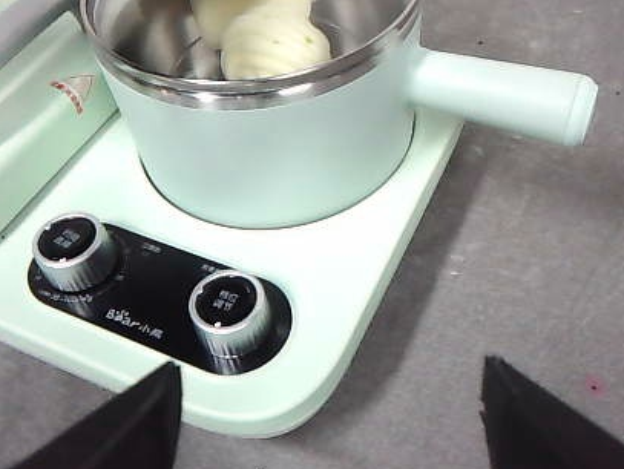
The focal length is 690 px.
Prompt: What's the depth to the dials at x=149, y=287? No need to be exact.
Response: 325mm

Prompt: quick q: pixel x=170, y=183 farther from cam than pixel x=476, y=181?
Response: No

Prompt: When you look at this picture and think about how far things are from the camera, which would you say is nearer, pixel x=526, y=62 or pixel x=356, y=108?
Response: Pixel x=356, y=108

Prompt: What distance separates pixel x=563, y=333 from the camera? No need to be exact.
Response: 351mm

